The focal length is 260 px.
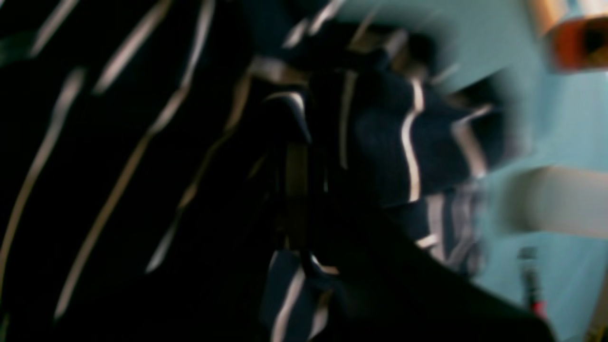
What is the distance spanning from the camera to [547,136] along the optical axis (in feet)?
0.988

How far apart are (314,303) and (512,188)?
0.247 meters

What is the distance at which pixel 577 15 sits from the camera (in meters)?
0.308

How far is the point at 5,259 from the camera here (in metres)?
0.090

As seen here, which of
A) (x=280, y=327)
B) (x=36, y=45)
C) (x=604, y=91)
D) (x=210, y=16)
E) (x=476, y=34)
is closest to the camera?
(x=36, y=45)

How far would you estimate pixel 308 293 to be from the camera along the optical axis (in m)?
0.160

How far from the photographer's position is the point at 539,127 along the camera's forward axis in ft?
0.943

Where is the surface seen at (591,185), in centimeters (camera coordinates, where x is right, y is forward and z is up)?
(30.3, 27.0, -1.5)

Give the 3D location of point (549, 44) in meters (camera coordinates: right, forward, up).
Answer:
(0.267, 0.278, 0.138)

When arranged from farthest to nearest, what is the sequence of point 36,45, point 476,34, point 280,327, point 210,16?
point 476,34 → point 280,327 → point 210,16 → point 36,45

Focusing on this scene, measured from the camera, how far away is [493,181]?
248 mm

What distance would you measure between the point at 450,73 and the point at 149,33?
0.196m

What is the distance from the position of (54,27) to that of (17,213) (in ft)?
0.217

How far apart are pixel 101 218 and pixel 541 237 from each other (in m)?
0.449

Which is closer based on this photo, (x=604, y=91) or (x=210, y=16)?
(x=210, y=16)

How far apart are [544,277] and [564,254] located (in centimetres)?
7.7

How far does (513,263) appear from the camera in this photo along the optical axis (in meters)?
0.293

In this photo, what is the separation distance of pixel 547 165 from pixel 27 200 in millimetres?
451

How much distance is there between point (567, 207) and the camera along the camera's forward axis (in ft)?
0.918

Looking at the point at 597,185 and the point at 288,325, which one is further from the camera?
the point at 597,185

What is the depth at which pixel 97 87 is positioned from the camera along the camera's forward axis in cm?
9.6

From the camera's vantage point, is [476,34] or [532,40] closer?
[476,34]

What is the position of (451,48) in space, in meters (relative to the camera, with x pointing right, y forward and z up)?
(0.110, 0.194, 0.092)
